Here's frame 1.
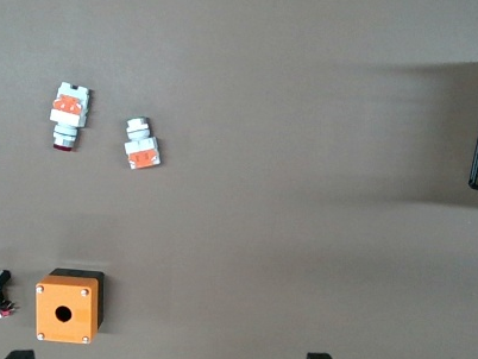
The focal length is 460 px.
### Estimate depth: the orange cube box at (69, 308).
0.559 metres

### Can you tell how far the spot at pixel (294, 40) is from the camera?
0.586 metres

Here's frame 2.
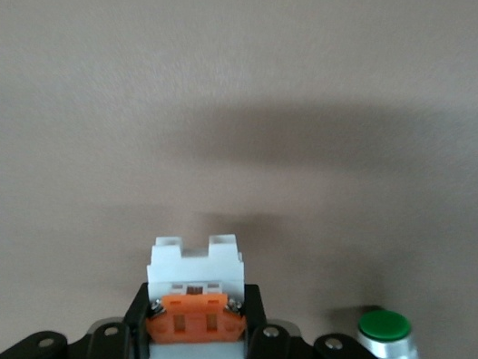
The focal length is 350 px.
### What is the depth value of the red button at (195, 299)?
0.137 metres

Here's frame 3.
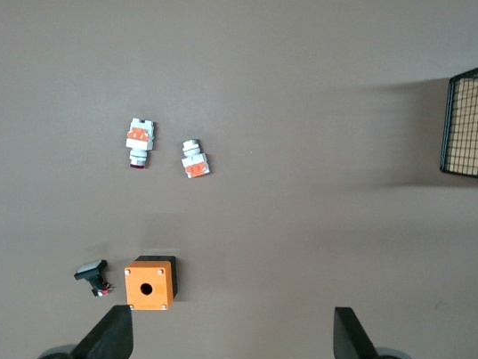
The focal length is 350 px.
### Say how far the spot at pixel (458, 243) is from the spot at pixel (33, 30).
0.826 metres

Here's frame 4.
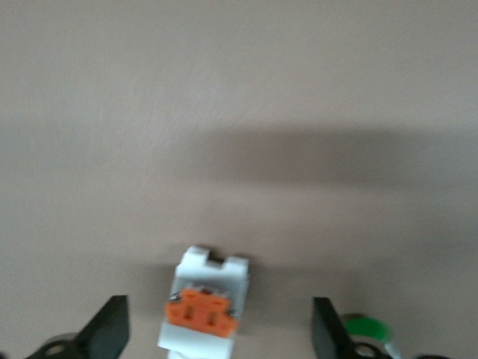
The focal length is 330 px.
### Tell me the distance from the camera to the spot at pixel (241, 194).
0.183 metres

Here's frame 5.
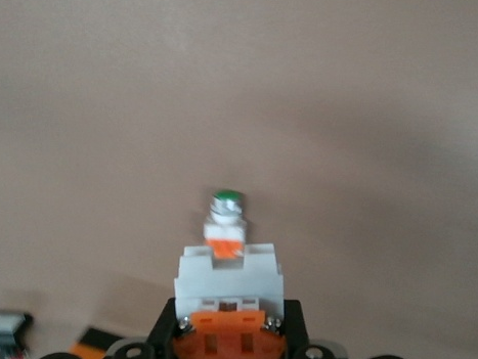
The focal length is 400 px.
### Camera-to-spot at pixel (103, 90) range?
0.391 metres

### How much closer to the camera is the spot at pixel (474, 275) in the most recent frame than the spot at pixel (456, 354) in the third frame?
0.201 metres

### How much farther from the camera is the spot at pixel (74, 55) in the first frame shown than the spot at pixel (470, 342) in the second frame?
0.380 metres

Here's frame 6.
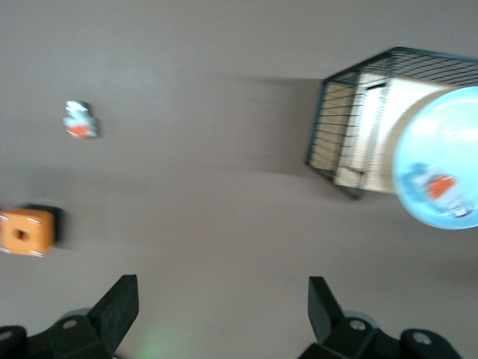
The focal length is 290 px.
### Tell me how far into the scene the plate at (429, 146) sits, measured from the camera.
0.381 metres

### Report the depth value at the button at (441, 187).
0.384 metres

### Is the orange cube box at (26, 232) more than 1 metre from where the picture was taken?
No

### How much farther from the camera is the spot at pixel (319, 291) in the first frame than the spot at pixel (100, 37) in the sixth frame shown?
0.118 metres

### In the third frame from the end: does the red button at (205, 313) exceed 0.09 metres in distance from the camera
Yes

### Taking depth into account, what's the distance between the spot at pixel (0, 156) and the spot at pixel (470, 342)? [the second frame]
0.285 metres

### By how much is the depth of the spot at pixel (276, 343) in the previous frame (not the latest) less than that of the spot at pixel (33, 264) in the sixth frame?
0.474 metres

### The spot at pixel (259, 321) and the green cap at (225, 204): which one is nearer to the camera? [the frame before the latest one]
The spot at pixel (259, 321)

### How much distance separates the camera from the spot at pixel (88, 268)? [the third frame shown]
0.632 metres

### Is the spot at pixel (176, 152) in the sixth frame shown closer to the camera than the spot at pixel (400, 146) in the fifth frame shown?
No

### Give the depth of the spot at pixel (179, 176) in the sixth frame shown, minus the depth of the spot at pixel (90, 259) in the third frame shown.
-0.098 metres

